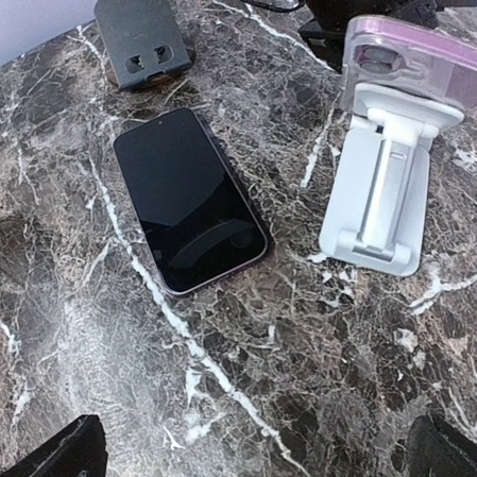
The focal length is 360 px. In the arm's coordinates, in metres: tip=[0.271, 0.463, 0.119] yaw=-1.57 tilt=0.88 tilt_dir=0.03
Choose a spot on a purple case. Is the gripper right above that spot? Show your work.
Purple case: at (394, 53)
Where the gripper would land: (264, 426)
Error right in the picture ≈ 0.054 m
Error up in the picture ≈ 0.127 m
Picture right, in the arm's axes = (cos(yaw), sin(yaw)) = (cos(-1.57), sin(-1.57)) = (0.001, -1.000)
Picture up, in the arm's axes = (-sin(yaw), cos(yaw)) = (1.000, 0.001)
Move = error right × picture right + error up × picture up = 0.054 × (0.001, -1.000) + 0.127 × (1.000, 0.001) = (0.127, -0.054) m
Target = tip + move = (0.271, 0.463) + (0.127, -0.054) = (0.398, 0.409) m
Distance to move = √(0.127² + (-0.054)²) = 0.138 m
Lined up (within 0.02 m)? 0.138 ≥ 0.02, so no
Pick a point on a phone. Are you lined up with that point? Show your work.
Phone: at (203, 228)
Where the gripper would land: (264, 426)
Error right in the picture ≈ -0.038 m
Error up in the picture ≈ 0.119 m
Picture right, in the arm's axes = (cos(yaw), sin(yaw)) = (cos(-1.57), sin(-1.57)) = (0.001, -1.000)
Picture up, in the arm's axes = (-sin(yaw), cos(yaw)) = (1.000, 0.001)
Move = error right × picture right + error up × picture up = -0.038 × (0.001, -1.000) + 0.119 × (1.000, 0.001) = (0.119, 0.038) m
Target = tip + move = (0.271, 0.463) + (0.119, 0.038) = (0.390, 0.501) m
Distance to move = √(0.119² + 0.038²) = 0.125 m
Lined up (within 0.02 m)? 0.125 ≥ 0.02, so no
